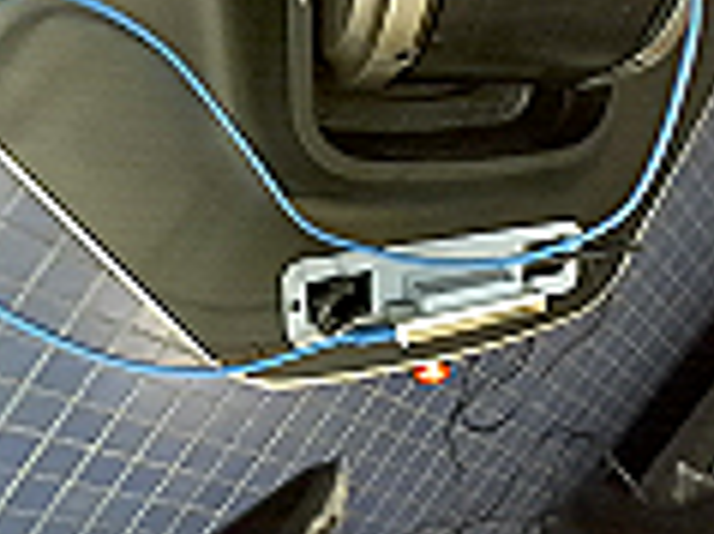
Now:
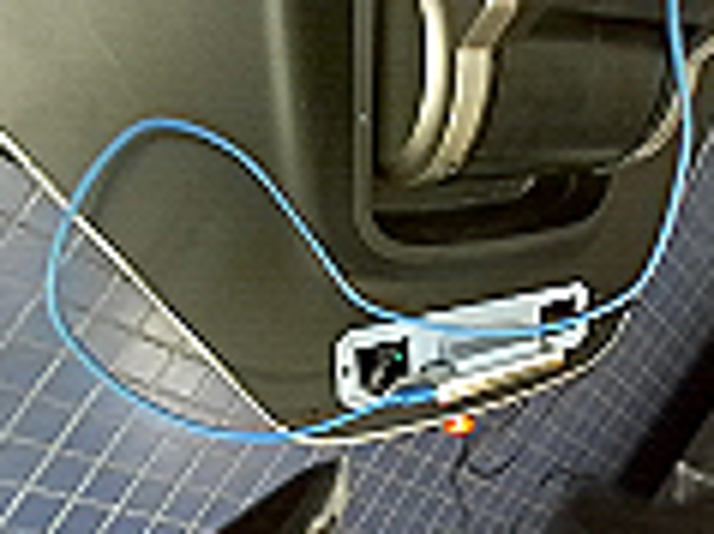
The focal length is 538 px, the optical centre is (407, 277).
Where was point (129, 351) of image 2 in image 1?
[99, 288]
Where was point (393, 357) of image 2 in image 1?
[345, 291]
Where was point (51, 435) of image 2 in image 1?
[20, 372]
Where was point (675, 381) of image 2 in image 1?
[685, 342]
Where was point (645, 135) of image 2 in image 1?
[646, 35]
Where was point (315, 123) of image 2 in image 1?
[246, 6]
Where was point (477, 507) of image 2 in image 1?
[471, 463]
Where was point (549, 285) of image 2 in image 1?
[534, 221]
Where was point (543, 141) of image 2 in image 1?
[517, 28]
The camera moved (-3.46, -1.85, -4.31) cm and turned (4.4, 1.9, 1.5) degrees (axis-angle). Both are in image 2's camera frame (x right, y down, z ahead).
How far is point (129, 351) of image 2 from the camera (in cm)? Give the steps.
Same point in image 1: (99, 288)
Lens distortion: small
With the camera's turn undone = (99, 288) rotated by (-4.4, -1.9, -1.5) degrees = (74, 339)
Shift in x = 74 - 129 = -55 px
Pixels from centre = 74 - 407 = -333 px
Depth = (focal length * move right - pixels from centre * move ahead) / shift = (538 * (-3.46) - (-333) * (-4.31)) / (-55) = (-1861.48 - 1435.23) / (-55) = -3296.71 / (-55) = 59.9 cm
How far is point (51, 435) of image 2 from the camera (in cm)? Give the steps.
Same point in image 1: (20, 372)
Lens distortion: small
With the camera's turn undone = (20, 372) rotated by (-4.4, -1.9, -1.5) degrees = (-12, 429)
Shift in x = -12 - 51 = -63 px
Pixels from centre = -12 - 407 = -419 px
Depth = (focal length * move right - pixels from centre * move ahead) / shift = (538 * (-3.46) - (-419) * (-4.31)) / (-63) = (-1861.48 - 1805.89) / (-63) = -3667.37 / (-63) = 58.2 cm
